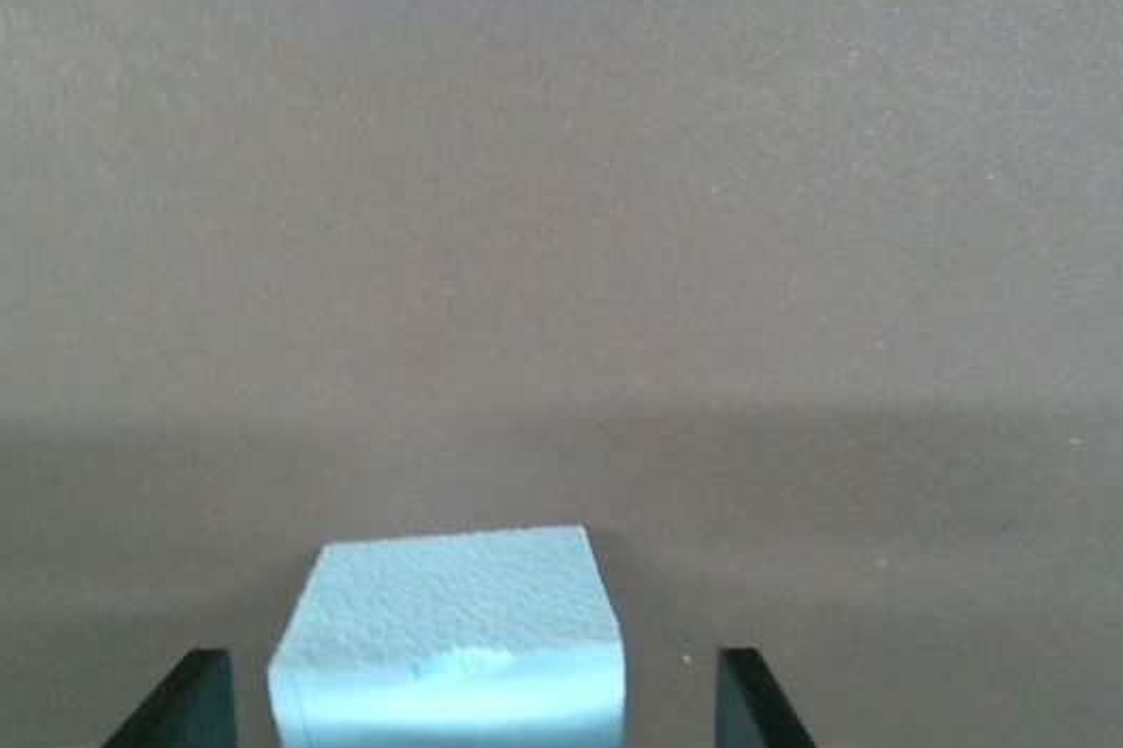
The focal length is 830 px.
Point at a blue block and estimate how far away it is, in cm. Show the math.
Location: (448, 670)
Edges: (277, 722), (622, 709)
Size in pixels = √((622 - 277)² + (722 - 709)²) = 345 px
True size ≈ 5.5 cm
Distance from the camera = focal length × true size / size in pixels = 830 × 5.5 / 345 = 13.2 cm
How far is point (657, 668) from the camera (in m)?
0.194
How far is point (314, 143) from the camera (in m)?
0.169
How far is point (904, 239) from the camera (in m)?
0.182
